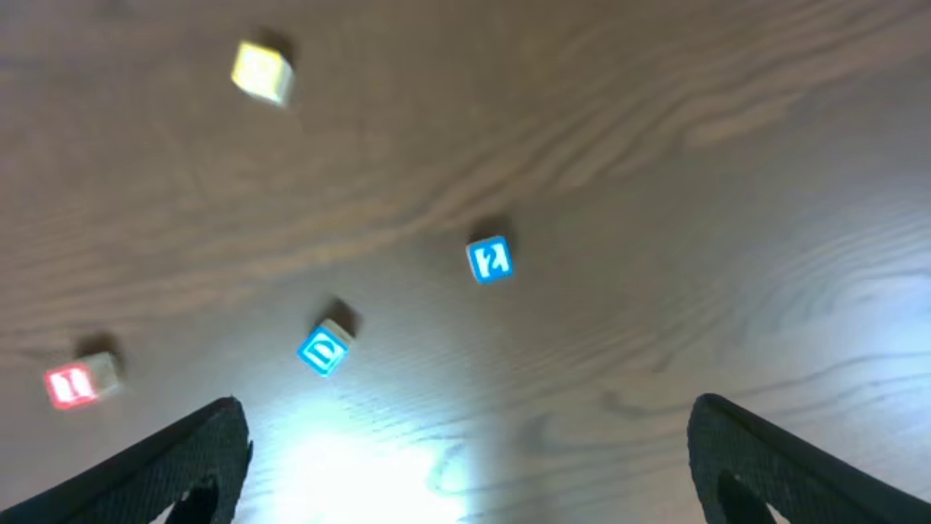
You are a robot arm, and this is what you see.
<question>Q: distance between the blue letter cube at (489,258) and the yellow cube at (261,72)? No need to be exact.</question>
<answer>It comes to 22 centimeters.</answer>
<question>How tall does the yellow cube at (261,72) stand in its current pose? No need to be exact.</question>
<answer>It's 3 centimeters tall.</answer>
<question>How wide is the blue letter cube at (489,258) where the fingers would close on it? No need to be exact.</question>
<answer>I'd put it at 3 centimeters.</answer>
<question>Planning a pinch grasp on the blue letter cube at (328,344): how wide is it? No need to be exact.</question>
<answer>Around 4 centimeters, I'd say.</answer>
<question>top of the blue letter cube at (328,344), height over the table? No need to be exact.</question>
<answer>It reaches 3 centimeters.</answer>
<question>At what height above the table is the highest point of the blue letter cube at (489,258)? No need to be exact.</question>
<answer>It reaches 3 centimeters.</answer>
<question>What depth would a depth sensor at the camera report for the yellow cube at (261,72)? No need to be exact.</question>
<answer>Looks like 35 centimeters.</answer>
